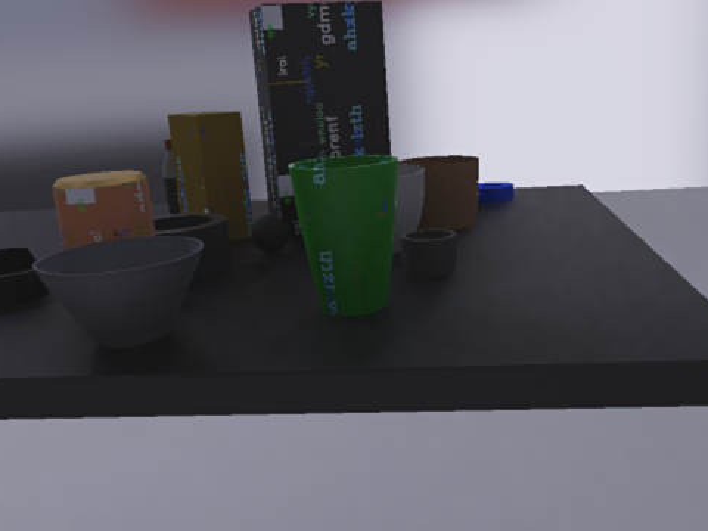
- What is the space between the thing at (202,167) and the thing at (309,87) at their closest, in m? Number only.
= 0.031
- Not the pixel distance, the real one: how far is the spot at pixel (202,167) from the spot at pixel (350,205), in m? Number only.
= 0.356
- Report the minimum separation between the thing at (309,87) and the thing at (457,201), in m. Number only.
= 0.010
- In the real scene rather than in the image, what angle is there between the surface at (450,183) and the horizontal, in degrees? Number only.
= 87
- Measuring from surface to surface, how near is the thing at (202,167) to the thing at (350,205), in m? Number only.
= 0.278
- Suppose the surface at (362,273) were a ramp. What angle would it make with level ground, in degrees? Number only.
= 81
